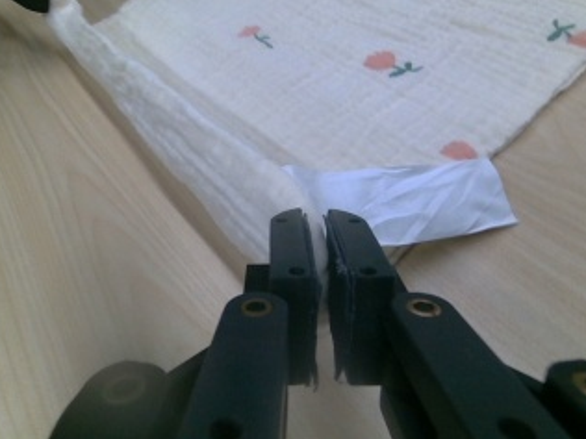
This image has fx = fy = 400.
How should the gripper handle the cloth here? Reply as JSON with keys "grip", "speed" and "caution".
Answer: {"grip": "pinch a folded edge firmly, as it's soft and won't be crushed", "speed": "slow and smooth", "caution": "lift clear of the table so it doesn't drag or bunch up"}
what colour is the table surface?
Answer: Light wood, pale tan
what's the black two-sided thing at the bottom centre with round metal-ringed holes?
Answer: It's the gripper's own pair of jaws.
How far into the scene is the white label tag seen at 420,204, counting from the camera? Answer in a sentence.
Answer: Seen from the camera, the white label tag seen at 420,204 lies at a depth of 155 millimeters.
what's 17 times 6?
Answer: 102
